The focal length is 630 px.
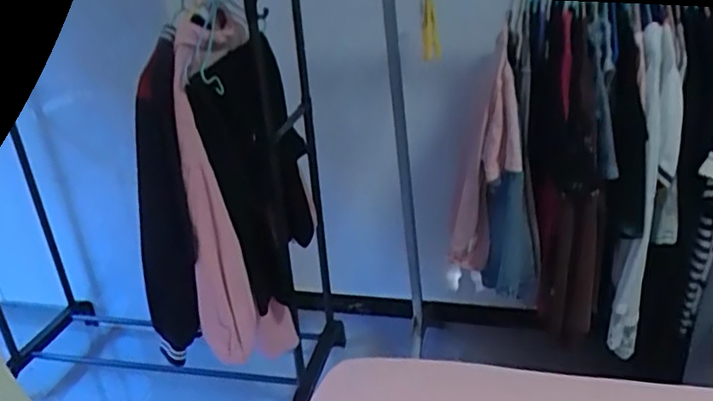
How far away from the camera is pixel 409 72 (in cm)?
149.3

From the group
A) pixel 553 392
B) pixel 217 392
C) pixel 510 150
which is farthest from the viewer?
pixel 217 392

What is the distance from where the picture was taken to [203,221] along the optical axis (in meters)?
1.258

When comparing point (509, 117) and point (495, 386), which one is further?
point (509, 117)

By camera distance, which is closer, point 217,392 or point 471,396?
point 471,396

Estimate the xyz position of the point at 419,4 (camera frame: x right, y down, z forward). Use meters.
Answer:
(0.150, -0.469, 1.512)

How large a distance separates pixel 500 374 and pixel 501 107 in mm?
535

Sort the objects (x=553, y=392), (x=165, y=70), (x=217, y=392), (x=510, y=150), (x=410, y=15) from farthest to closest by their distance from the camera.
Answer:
(x=217, y=392), (x=410, y=15), (x=510, y=150), (x=165, y=70), (x=553, y=392)

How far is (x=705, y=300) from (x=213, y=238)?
3.478 feet

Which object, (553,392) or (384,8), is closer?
(553,392)

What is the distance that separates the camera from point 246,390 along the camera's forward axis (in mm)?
1877

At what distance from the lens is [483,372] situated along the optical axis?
3.639 ft

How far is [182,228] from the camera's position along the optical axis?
4.125 feet

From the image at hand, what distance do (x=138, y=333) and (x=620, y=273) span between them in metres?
1.625

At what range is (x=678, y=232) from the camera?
129.9cm

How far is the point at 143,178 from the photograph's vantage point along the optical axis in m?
1.252

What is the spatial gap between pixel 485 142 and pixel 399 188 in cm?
41.9

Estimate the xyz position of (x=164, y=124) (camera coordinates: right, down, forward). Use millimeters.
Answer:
(-372, -146, 1220)

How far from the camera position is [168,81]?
1.214 m

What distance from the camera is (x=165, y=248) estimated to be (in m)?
1.273

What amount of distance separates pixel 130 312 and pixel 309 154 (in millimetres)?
1008

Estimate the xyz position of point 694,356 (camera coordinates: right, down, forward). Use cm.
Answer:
(74.4, 34.3, 138.7)

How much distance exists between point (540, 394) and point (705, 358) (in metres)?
0.611
